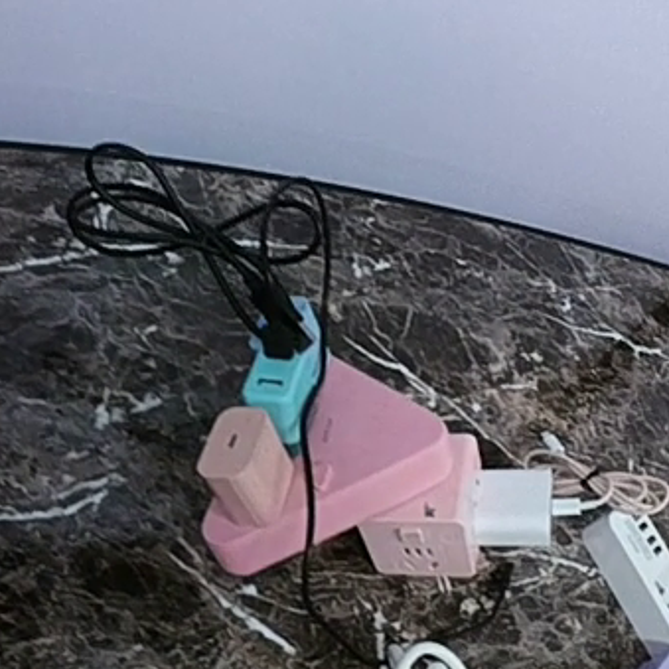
Q: Which way in the image would the white charger need to slide to cover the pink socket strip, left or right?
Options: right | left
A: left
Q: After mirroring the image horizontally, which of the two has the smaller x coordinate, the white charger or the teal plug?
Options: the teal plug | the white charger
A: the white charger
Q: In a NumPy image array indexed as img[row, col] with row 0 at the top, is the row index of the white charger smaller than that of the teal plug?
Options: no | yes
A: no
Q: Viewing this photo on a small screen that starts at the top and scrolls down, which of the teal plug or the white charger comes into view first?
Options: the white charger | the teal plug
A: the teal plug
Q: Claim one: the pink socket strip sits left of the beige adapter. Claim two: the pink socket strip sits right of the beige adapter. Which claim is false, the second claim or the first claim?
Options: the second claim | the first claim
A: the first claim
